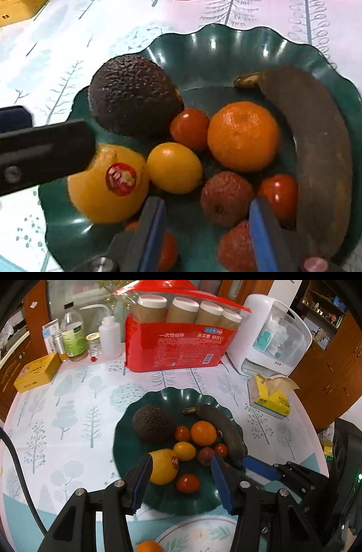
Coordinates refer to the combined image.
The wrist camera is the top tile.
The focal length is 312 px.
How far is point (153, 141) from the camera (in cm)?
23.4
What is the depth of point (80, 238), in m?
0.193
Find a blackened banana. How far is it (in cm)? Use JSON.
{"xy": [318, 151], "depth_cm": 16.5}
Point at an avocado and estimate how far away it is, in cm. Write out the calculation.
Location: (131, 95)
Edges: (112, 133), (162, 68)
Size in pixels = √((162 - 112)² + (133 - 68)²) = 82 px
Physical size ≈ 5.8 cm
Distance = focal length · physical size / size in pixels = 312 · 5.8 / 82 = 22.1 cm
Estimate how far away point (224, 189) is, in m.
0.173
